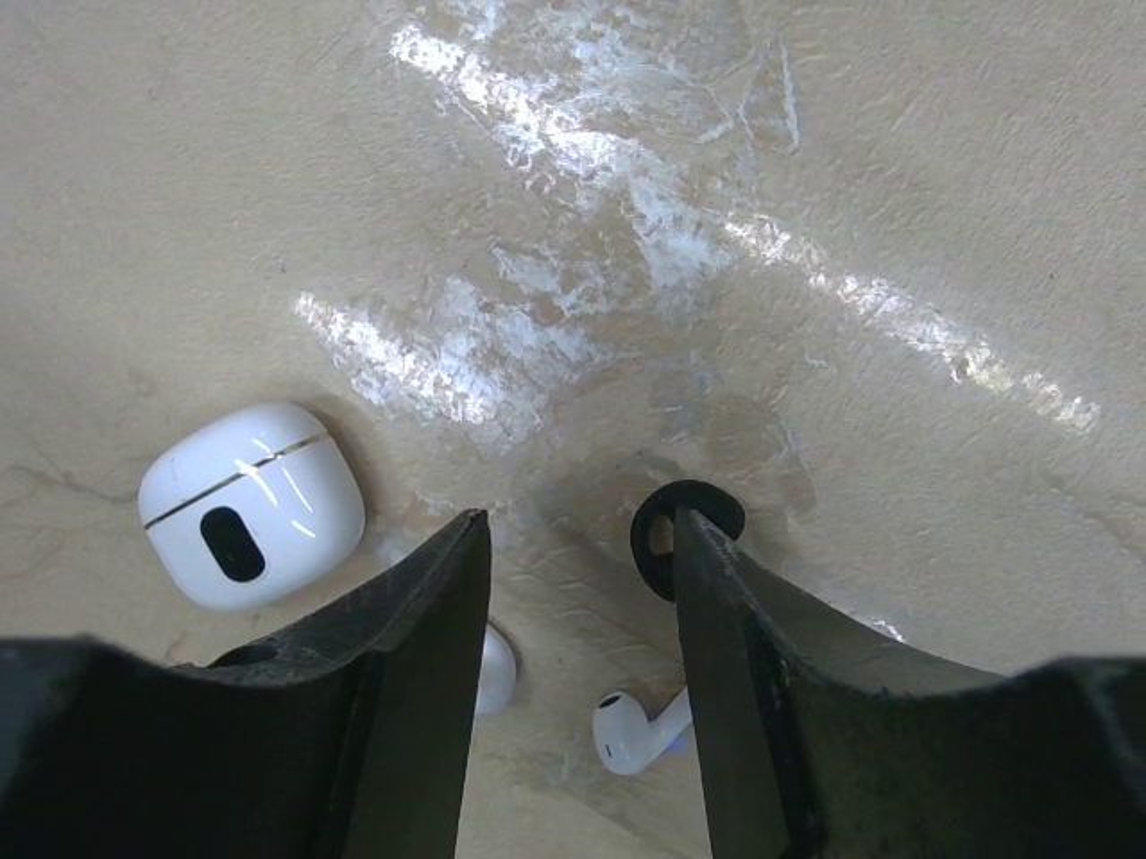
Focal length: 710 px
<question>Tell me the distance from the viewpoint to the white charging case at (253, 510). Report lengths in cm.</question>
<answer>Roughly 16.0 cm.</answer>
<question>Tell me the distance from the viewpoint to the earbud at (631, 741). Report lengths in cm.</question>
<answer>Roughly 16.4 cm.</answer>
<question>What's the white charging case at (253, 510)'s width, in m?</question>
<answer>My estimate is 0.051 m.</answer>
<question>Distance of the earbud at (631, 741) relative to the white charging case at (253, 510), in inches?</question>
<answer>Around 4.0 in, point to point.</answer>
